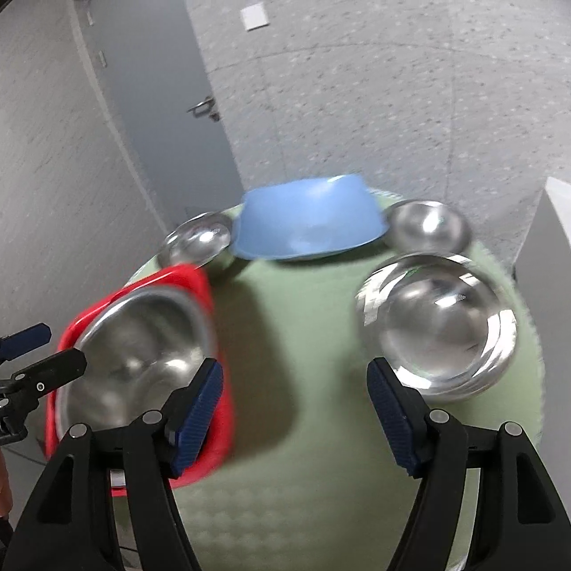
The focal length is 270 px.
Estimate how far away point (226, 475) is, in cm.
20.6
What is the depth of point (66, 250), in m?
1.25
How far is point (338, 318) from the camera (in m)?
0.30
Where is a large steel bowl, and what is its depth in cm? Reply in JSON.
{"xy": [144, 349], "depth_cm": 27.3}
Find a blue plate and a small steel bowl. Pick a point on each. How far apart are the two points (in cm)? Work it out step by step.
Blue plate: pixel (314, 217), depth ≈ 39.6 cm
Small steel bowl: pixel (443, 325), depth ≈ 21.1 cm
Gap in the image plane ≈ 17.1 cm
Depth gap = 39.6 - 21.1 = 18.5 cm
Total distance = √(gap in the image plane² + depth gap²) = √(17.1² + 18.5²) = 25.2 cm
